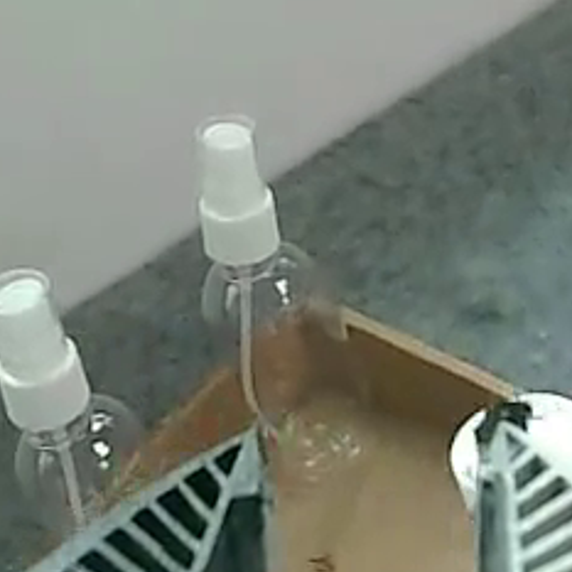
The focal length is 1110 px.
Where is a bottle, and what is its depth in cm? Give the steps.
Pixel: (273, 308)
Opposite edges: (211, 324), (322, 277)
Size in the image = sqrt((322 - 211)**2 + (324 - 277)**2) = 121 px
Actual size ~ 4.1 cm
Distance = focal length * actual size / size in the image = 1110 * 4.1 / 121 = 37.6 cm
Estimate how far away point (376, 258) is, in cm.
48.2
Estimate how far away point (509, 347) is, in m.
0.428
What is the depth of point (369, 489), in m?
0.396
